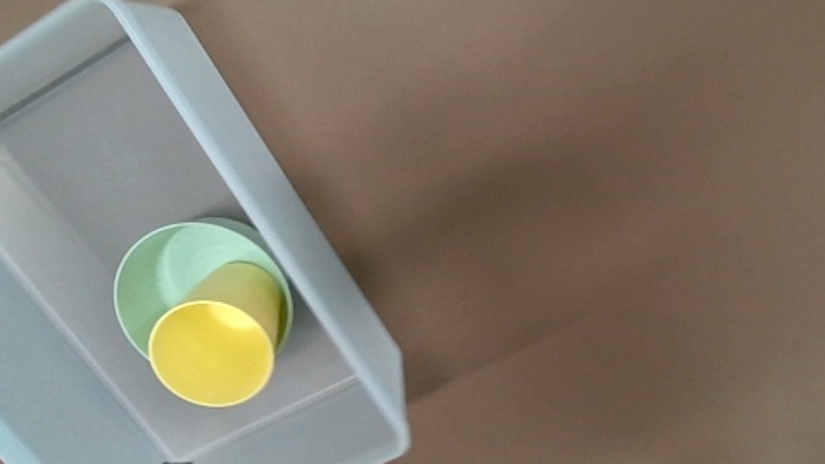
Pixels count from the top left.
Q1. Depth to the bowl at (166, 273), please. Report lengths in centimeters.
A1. 50.2 cm.

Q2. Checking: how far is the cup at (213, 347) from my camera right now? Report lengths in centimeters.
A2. 44.4 cm.

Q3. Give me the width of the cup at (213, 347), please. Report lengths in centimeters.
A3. 9.8 cm.

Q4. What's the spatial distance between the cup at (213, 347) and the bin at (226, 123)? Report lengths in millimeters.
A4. 150 mm.

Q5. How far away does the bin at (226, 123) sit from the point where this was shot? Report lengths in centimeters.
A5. 40.9 cm.

